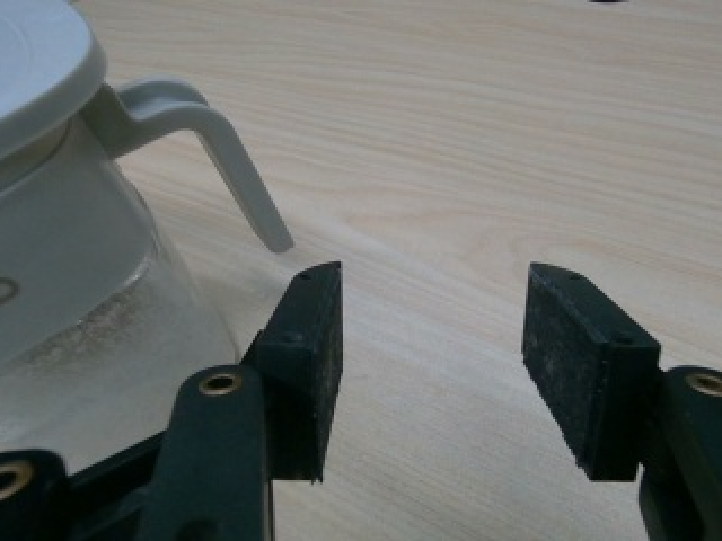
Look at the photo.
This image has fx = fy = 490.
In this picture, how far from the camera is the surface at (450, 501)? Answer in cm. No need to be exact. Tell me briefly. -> Roughly 14 centimetres from the viewpoint.
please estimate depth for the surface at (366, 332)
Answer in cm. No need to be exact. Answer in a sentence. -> It's about 19 centimetres away.
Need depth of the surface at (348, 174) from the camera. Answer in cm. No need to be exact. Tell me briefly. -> Maybe 25 centimetres.
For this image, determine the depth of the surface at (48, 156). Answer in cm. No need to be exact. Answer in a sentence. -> That's 10 centimetres.
